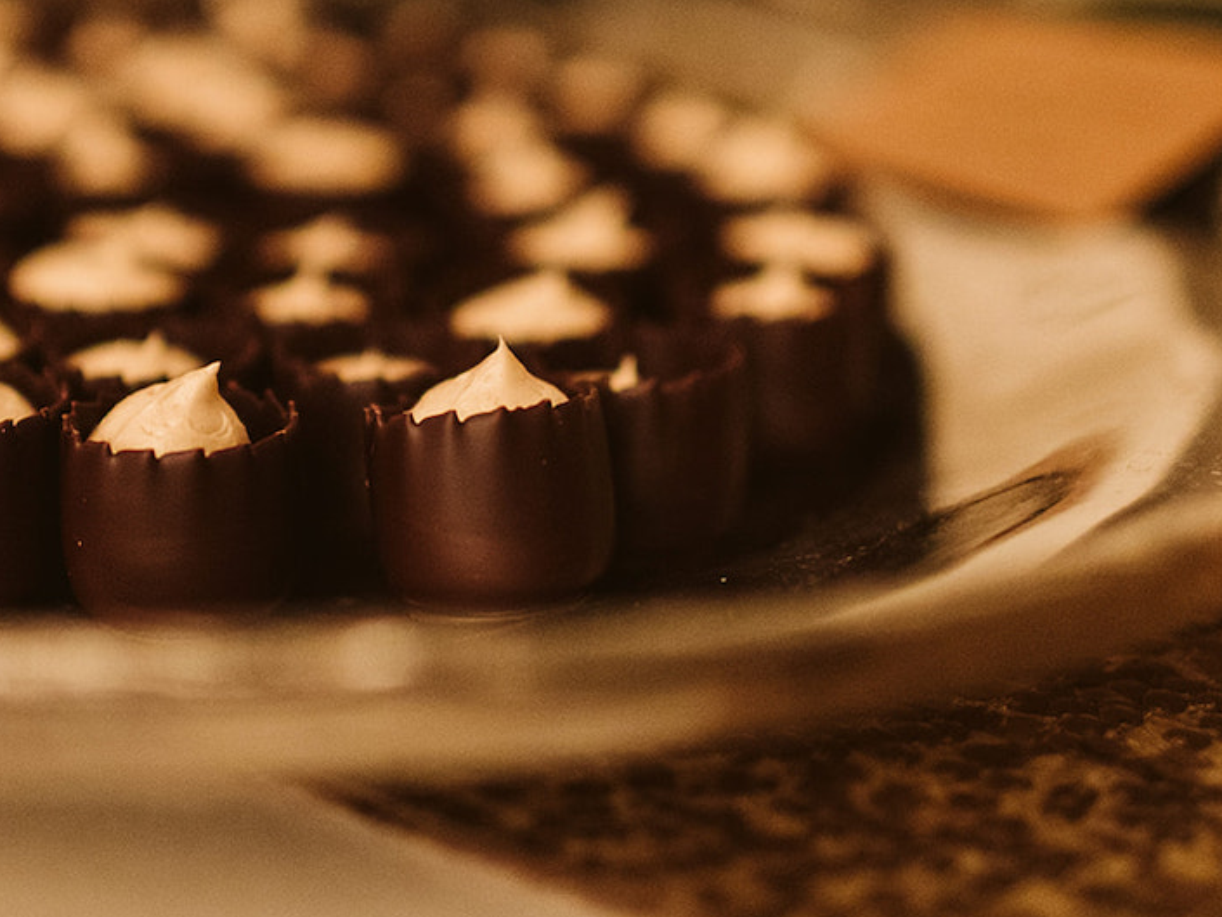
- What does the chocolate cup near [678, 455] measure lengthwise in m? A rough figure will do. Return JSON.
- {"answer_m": 0.03}
